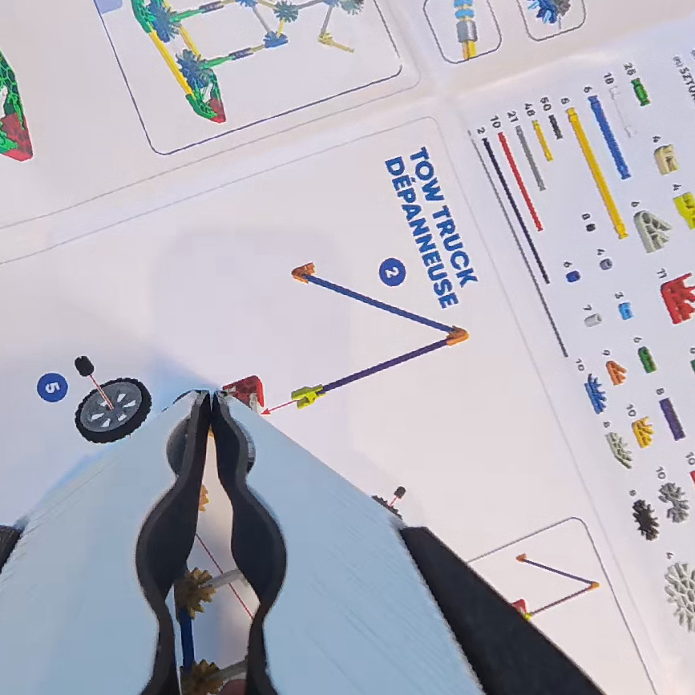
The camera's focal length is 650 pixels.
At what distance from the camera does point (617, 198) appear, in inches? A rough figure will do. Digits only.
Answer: 8
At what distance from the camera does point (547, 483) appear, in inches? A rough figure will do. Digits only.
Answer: 7
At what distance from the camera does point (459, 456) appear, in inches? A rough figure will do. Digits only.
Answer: 7
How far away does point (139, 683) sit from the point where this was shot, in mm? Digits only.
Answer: 63
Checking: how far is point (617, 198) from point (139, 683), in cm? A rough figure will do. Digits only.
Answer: 18
